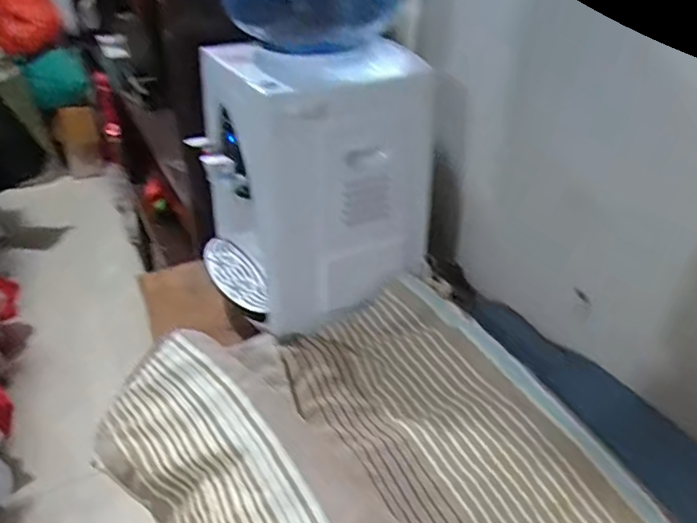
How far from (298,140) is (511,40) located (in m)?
0.396

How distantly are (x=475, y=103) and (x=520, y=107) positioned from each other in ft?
0.253

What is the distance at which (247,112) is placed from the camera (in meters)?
0.842

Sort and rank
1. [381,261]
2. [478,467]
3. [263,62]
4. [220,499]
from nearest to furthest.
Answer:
[220,499], [478,467], [263,62], [381,261]

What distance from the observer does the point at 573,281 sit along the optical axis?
1.032 meters

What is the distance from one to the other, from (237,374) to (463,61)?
63.8 cm

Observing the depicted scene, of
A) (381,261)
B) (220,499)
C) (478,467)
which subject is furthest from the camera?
(381,261)

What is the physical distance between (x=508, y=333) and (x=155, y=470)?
0.619 metres

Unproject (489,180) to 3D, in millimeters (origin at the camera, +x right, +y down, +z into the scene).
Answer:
(246, -142, 1077)

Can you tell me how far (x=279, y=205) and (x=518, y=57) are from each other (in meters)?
0.448

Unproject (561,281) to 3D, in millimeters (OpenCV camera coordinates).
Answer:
(361, 35, 1045)

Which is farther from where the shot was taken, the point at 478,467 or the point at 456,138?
the point at 456,138

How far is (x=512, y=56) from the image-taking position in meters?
0.982

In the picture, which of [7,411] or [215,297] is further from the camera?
[7,411]

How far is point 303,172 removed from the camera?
866mm

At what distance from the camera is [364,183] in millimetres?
912

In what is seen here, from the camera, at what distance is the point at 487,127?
3.442ft

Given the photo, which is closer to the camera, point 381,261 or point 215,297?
point 381,261

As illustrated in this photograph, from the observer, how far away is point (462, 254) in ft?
3.709

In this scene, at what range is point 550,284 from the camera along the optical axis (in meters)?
1.056

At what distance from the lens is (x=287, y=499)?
2.078ft

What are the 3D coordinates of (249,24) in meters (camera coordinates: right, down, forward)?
(-0.142, -0.339, 0.883)

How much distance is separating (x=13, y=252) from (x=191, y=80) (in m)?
1.910
